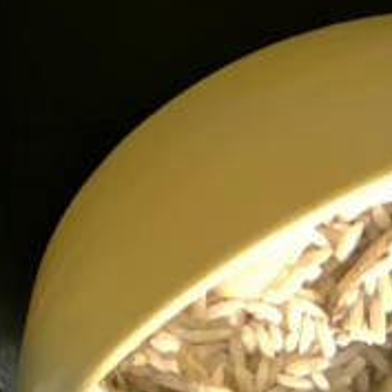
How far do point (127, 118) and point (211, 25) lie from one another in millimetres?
17

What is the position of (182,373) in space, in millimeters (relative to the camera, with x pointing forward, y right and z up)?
(104, -2, -24)

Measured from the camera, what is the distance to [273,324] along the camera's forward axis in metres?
0.105

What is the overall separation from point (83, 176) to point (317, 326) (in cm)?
3.8

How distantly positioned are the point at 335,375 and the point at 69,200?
44mm

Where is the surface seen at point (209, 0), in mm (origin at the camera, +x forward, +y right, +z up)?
(96, 2, 26)

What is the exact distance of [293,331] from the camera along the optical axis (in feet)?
0.347

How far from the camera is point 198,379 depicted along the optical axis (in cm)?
10.4

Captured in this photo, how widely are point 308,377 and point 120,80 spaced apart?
0.048m

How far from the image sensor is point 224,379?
0.105m

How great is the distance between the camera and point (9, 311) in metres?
0.118

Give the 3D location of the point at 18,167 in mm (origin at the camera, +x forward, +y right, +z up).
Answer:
(103, -26, 4)

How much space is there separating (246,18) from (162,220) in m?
0.034

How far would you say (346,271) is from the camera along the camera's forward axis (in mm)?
104

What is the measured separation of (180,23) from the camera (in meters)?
0.097

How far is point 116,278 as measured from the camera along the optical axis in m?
0.080

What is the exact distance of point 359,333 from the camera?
0.107 meters
